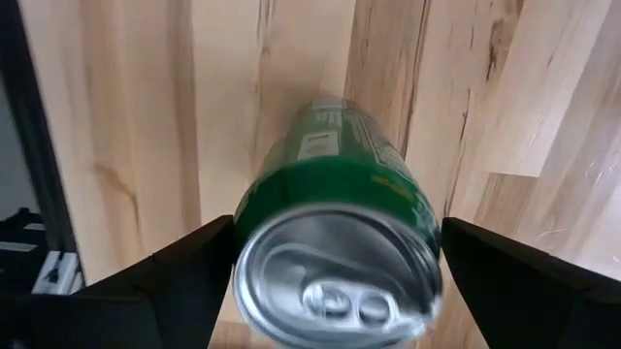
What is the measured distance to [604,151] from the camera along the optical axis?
193 mm

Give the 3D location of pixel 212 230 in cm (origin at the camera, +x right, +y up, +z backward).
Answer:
(-3.0, -1.6, -9.0)

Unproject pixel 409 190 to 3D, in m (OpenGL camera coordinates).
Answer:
(0.026, -0.005, -0.089)

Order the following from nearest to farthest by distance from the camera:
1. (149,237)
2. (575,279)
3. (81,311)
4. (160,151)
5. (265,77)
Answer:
(81,311), (575,279), (265,77), (160,151), (149,237)

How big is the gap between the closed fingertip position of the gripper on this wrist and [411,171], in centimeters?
10.8

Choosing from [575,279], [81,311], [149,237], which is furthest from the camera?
[149,237]

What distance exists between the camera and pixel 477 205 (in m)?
0.21

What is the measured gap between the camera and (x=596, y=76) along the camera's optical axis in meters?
0.18

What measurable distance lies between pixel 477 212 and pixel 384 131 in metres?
0.09

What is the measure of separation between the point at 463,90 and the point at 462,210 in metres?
0.08

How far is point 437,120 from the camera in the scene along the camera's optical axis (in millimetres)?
189

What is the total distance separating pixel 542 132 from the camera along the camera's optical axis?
0.621 ft

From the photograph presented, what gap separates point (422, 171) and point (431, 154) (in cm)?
1.2

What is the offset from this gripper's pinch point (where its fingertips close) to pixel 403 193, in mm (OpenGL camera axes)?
(13, 13, 23)

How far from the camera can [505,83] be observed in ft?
0.59

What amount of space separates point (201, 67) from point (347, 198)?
144 mm

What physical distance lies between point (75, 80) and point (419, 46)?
20.3cm

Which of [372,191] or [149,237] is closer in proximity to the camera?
[372,191]

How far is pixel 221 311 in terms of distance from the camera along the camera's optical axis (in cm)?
25.6

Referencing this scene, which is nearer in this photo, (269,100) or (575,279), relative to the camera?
(575,279)

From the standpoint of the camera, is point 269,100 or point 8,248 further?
point 8,248

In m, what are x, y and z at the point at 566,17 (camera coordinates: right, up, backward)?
(0.132, 0.083, -0.165)

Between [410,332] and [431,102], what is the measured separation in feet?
0.45

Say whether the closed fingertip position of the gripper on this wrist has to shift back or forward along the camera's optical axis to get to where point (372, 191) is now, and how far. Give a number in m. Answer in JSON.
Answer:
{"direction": "back", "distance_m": 0.028}

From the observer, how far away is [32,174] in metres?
0.21

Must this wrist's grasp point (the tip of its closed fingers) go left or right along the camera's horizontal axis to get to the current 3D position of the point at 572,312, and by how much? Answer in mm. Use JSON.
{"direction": "right", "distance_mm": 38}

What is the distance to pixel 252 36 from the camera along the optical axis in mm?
174
